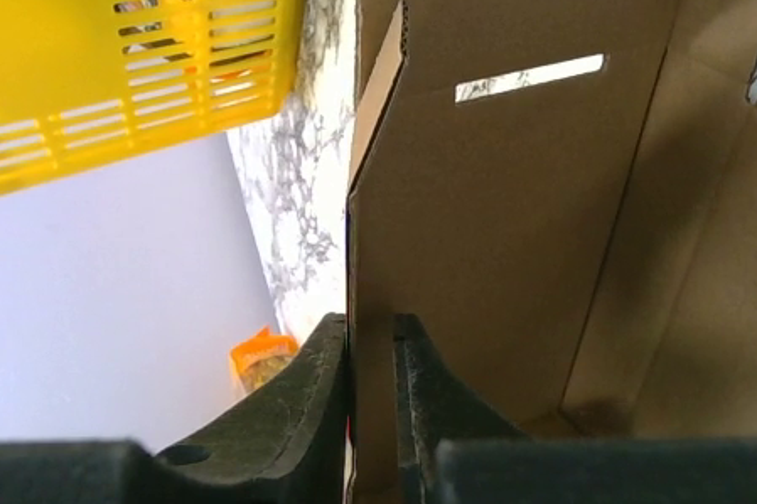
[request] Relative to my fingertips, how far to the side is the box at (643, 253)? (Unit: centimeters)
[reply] 6.8 cm right, roughly.
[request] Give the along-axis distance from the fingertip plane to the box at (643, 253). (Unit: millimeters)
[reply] 26 mm from the fingertips.
